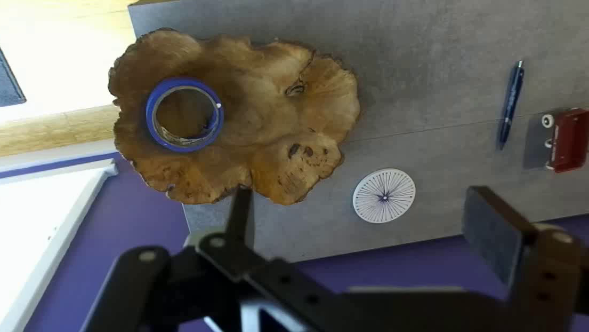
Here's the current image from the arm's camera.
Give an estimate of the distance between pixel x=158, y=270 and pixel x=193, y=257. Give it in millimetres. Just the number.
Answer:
15
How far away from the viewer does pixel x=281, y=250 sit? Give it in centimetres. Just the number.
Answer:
69.9
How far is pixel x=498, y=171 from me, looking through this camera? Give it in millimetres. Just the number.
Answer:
679
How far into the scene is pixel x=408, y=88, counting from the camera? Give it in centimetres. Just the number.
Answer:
58.1
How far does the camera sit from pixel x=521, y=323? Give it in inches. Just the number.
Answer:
3.0
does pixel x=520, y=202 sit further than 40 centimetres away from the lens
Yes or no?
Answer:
yes
